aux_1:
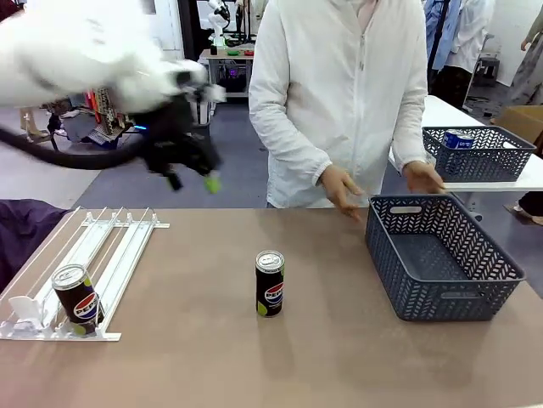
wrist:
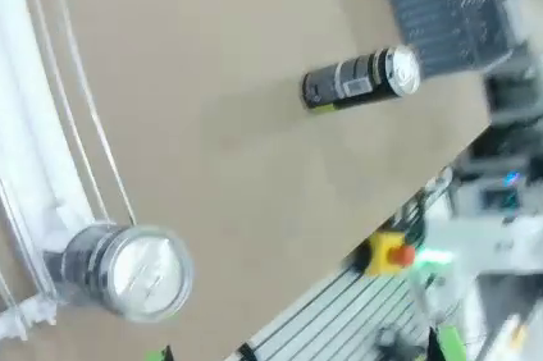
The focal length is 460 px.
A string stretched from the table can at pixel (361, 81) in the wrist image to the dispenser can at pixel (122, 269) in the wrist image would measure 36 cm.
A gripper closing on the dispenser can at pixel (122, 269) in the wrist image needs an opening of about 5 cm.
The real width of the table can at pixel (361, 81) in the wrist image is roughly 5 cm.
